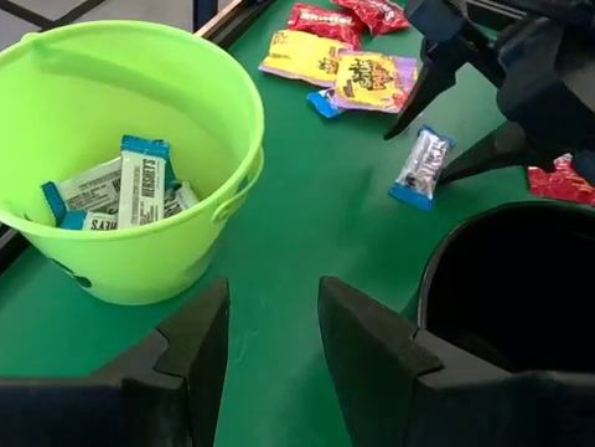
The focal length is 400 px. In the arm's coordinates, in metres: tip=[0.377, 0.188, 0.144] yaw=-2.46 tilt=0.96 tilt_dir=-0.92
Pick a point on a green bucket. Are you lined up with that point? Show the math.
Green bucket: at (97, 81)
Going straight down, the gripper lands at: (249, 407)
Gap right in the image ≈ -0.097 m
Gap up in the image ≈ 0.170 m
Image right, in the arm's axes = (cos(yaw), sin(yaw)) = (cos(-2.46), sin(-2.46)) = (-0.777, -0.630)
Image up, in the arm's axes = (-sin(yaw), cos(yaw)) = (0.630, -0.777)
Move = gap right × image right + gap up × image up = -0.097 × (-0.777, -0.630) + 0.170 × (0.630, -0.777) = (0.182, -0.071) m
New position = tip + move = (0.377, 0.188) + (0.182, -0.071) = (0.559, 0.117) m
Length of the move = √(0.182² + (-0.071)²) = 0.195 m
Lined up (within 0.02 m)? 0.195 ≥ 0.02, so no
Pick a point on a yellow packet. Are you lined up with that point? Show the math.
Yellow packet: at (304, 56)
Going straight down, the gripper lands at: (249, 407)
Gap right in the image ≈ 0.058 m
Gap up in the image ≈ 0.319 m
Image right, in the arm's axes = (cos(yaw), sin(yaw)) = (cos(-2.46), sin(-2.46)) = (-0.777, -0.630)
Image up, in the arm's axes = (-sin(yaw), cos(yaw)) = (0.630, -0.777)
Move = gap right × image right + gap up × image up = 0.058 × (-0.777, -0.630) + 0.319 × (0.630, -0.777) = (0.156, -0.284) m
New position = tip + move = (0.377, 0.188) + (0.156, -0.284) = (0.533, -0.096) m
Length of the move = √(0.156² + (-0.284)²) = 0.324 m
Lined up (within 0.02 m)? 0.324 ≥ 0.02, so no
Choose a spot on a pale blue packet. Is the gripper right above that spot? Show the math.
Pale blue packet: at (410, 190)
Going straight down, the gripper lands at: (249, 407)
Gap right in the image ≈ 0.130 m
Gap up in the image ≈ 0.159 m
Image right, in the arm's axes = (cos(yaw), sin(yaw)) = (cos(-2.46), sin(-2.46)) = (-0.777, -0.630)
Image up, in the arm's axes = (-sin(yaw), cos(yaw)) = (0.630, -0.777)
Move = gap right × image right + gap up × image up = 0.130 × (-0.777, -0.630) + 0.159 × (0.630, -0.777) = (-0.001, -0.205) m
New position = tip + move = (0.377, 0.188) + (-0.001, -0.205) = (0.376, -0.017) m
Length of the move = √((-0.001)² + (-0.205)²) = 0.205 m
Lined up (within 0.02 m)? 0.205 ≥ 0.02, so no
